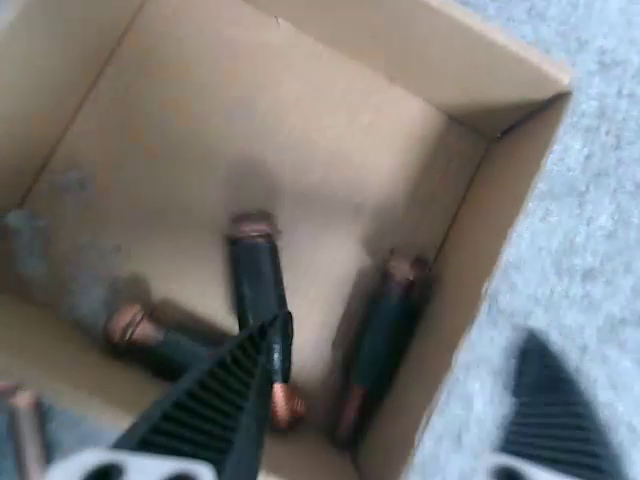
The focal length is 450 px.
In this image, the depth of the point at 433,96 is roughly 0.185 meters.
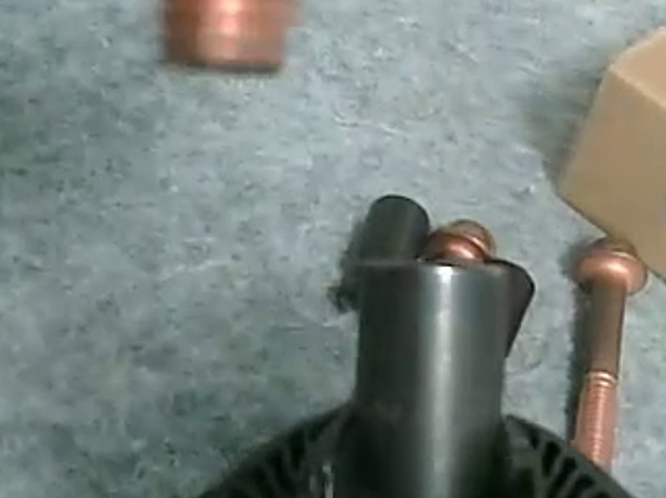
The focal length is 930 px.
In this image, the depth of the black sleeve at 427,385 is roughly 0.116 meters.
